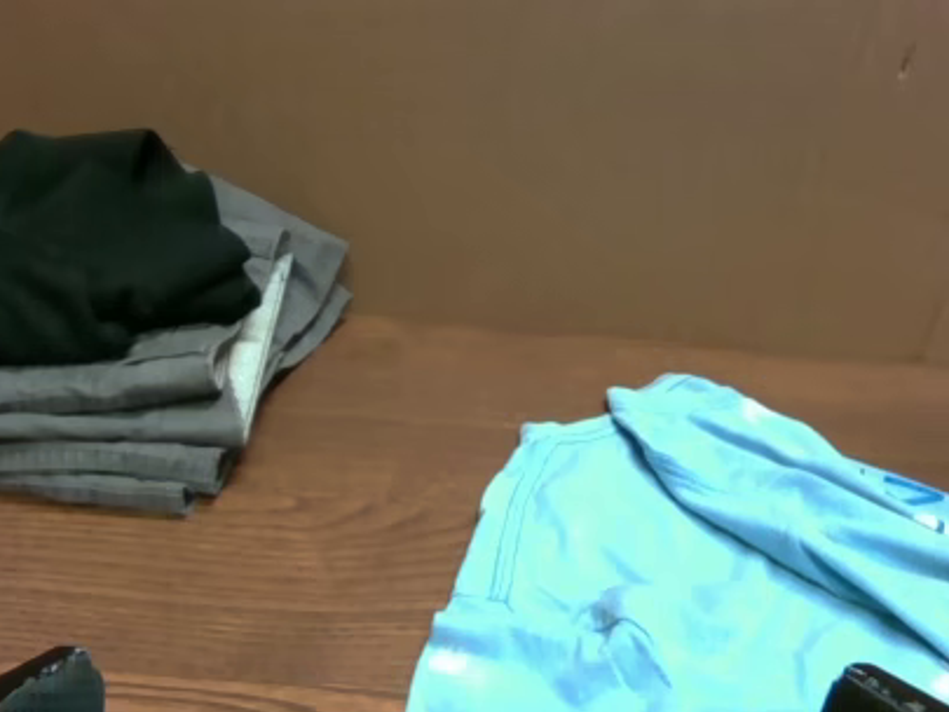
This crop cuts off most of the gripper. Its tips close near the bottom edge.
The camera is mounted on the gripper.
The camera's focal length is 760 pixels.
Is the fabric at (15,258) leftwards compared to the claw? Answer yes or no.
yes
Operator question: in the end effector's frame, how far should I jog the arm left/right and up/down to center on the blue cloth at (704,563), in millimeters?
right: 118 mm, down: 158 mm
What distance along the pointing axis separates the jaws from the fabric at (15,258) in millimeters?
318 mm
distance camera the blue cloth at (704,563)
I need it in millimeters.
381 mm
